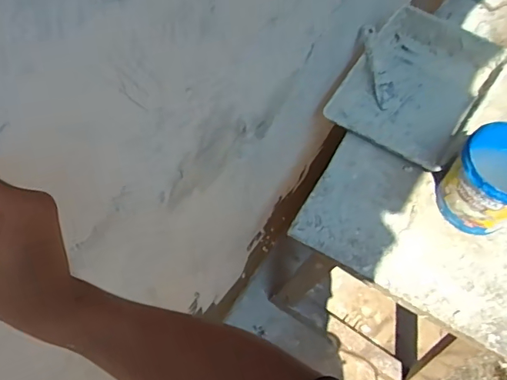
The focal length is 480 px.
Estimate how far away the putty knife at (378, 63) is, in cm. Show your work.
Edge pixels: (368, 25), (387, 110)
True size across the line of sight ~ 19.6 cm
Size in pixels = sqrt((387 - 368)**2 + (110 - 25)**2) = 87 px
Depth = focal length * true size / size in pixels = 480 * 19.6 / 87 = 108.1 cm
